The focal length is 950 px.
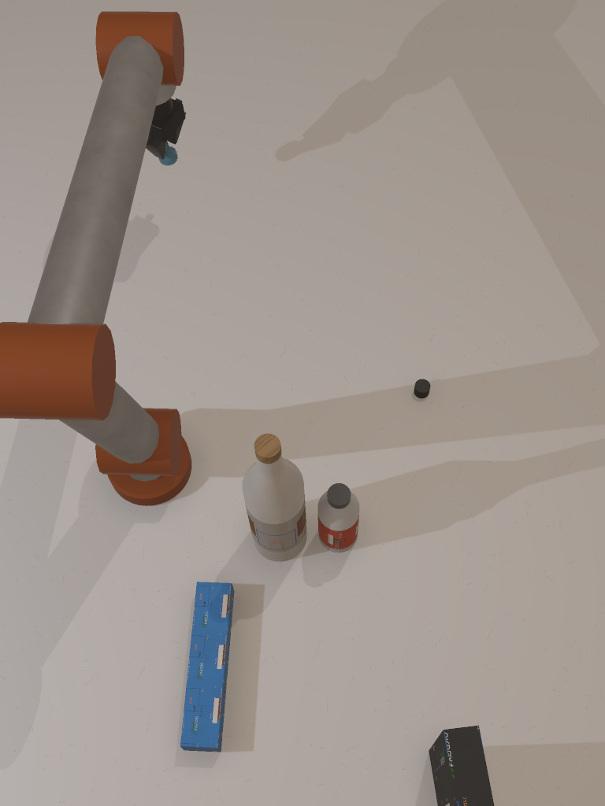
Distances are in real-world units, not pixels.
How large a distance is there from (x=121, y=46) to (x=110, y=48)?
0.023 metres

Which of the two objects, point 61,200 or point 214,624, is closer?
point 214,624

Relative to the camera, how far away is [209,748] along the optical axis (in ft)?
3.826

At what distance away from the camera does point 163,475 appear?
1.290 metres

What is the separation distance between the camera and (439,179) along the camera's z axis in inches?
63.52

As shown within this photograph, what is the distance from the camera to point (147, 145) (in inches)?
54.25

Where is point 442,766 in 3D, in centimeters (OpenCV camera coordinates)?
(15.9, 41.4, 107.9)

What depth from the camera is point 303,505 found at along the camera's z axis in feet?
3.924

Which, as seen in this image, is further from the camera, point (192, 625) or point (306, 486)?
point (306, 486)

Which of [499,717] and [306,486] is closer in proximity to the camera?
[499,717]

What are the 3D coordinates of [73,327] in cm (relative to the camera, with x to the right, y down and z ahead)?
(-21.2, -7.0, 87.8)

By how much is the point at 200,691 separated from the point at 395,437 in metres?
0.457

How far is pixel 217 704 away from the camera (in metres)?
1.187

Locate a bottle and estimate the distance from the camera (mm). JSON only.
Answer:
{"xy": [275, 502], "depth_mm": 1133}

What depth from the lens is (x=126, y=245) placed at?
1566mm

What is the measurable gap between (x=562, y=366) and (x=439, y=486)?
0.280m

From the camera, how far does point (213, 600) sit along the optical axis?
49.16 inches

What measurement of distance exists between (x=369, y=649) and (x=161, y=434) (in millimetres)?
396

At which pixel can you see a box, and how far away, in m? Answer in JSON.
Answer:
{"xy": [208, 667], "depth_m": 1.208}
